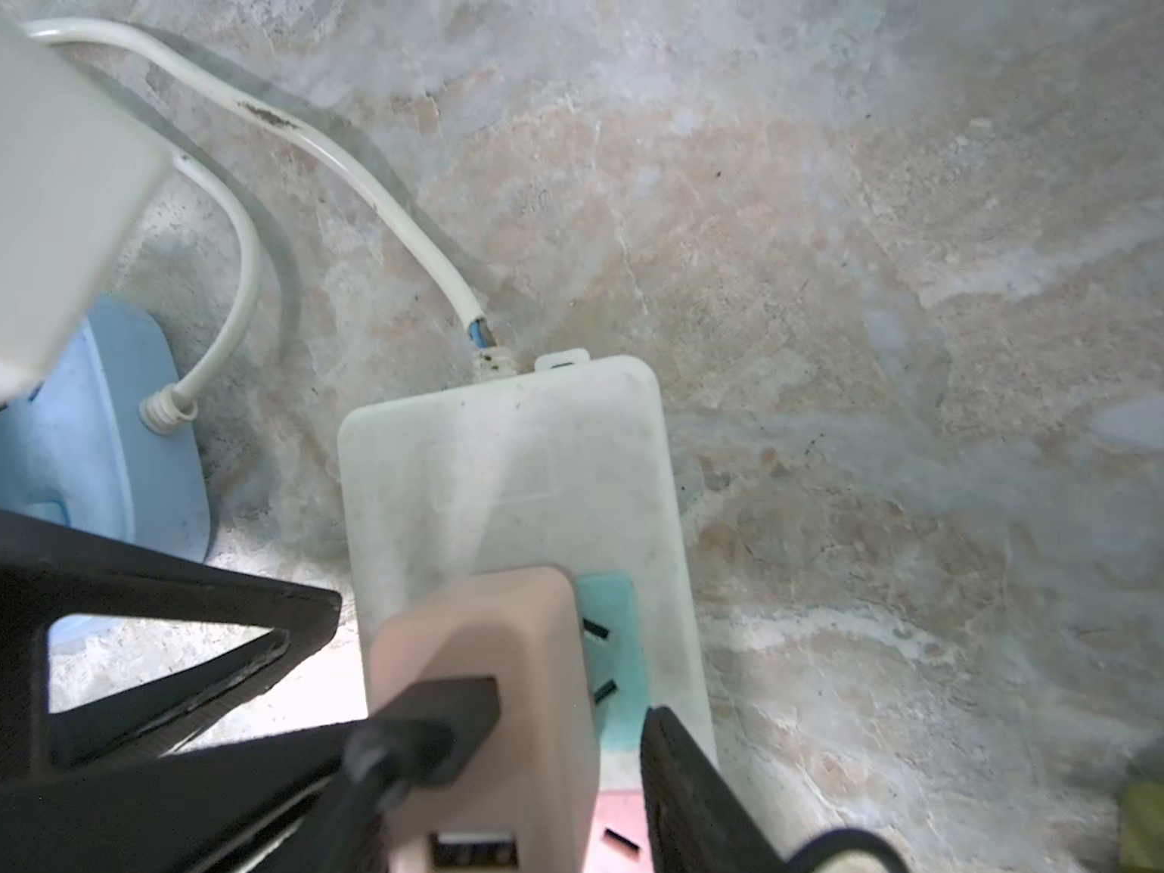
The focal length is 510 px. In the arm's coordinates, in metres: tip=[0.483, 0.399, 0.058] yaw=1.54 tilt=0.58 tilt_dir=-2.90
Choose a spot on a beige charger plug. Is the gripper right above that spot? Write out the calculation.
Beige charger plug: pixel (486, 840)
Where the gripper would land: (513, 739)
Error right in the image ≈ 0.001 m
Error up in the image ≈ 0.000 m
Image right, in the arm's axes = (cos(yaw), sin(yaw)) = (cos(1.54), sin(1.54)) = (0.031, 1.000)
Image up, in the arm's axes = (-sin(yaw), cos(yaw)) = (-1.000, 0.031)
Move = error right * image right + error up * image up = 0.001 * (0.031, 1.000) + 0.000 * (-1.000, 0.031) = (0.000, 0.001) m
New position = tip + move = (0.483, 0.399) + (0.000, 0.001) = (0.483, 0.400) m
Distance to move = sqrt(0.000^2 + 0.001^2) = 0.001 m
Lined up (within 0.02 m)? 0.001 < 0.02, so yes
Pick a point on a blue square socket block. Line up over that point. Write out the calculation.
Blue square socket block: pixel (602, 591)
Where the gripper would land: (513, 739)
Error right in the image ≈ 0.016 m
Error up in the image ≈ 0.024 m
Image right, in the arm's axes = (cos(yaw), sin(yaw)) = (cos(1.54), sin(1.54)) = (0.031, 1.000)
Image up, in the arm's axes = (-sin(yaw), cos(yaw)) = (-1.000, 0.031)
Move = error right * image right + error up * image up = 0.016 * (0.031, 1.000) + 0.024 * (-1.000, 0.031) = (-0.024, 0.017) m
New position = tip + move = (0.483, 0.399) + (-0.024, 0.017) = (0.459, 0.416) m
Distance to move = sqrt((-0.024)^2 + 0.017^2) = 0.029 m
Lined up before moving (within 0.02 m)? 0.029 >= 0.02, so no
